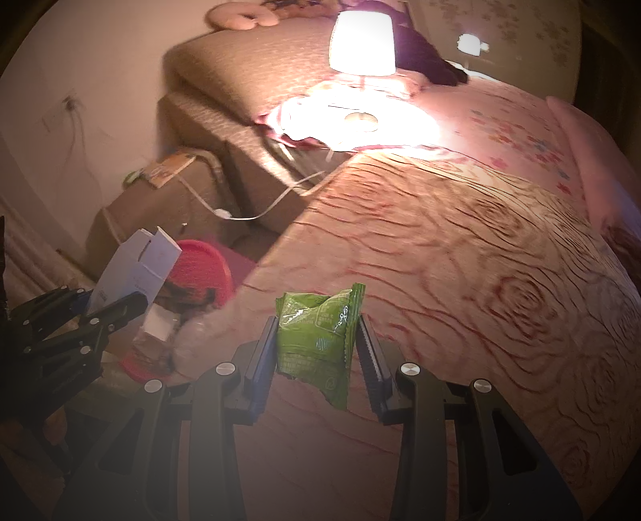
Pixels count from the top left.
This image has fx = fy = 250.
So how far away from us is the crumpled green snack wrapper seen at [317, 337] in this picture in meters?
0.104

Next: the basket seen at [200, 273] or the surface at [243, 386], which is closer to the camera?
surface at [243, 386]

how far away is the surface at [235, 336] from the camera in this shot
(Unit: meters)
0.166

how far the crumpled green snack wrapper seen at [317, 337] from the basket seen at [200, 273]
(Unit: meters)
0.287

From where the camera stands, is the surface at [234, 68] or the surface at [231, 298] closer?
surface at [231, 298]

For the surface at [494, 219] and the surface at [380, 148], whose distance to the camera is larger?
surface at [380, 148]

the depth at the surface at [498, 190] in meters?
0.230

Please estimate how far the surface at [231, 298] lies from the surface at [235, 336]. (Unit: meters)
0.034

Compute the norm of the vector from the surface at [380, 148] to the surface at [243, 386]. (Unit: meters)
0.616

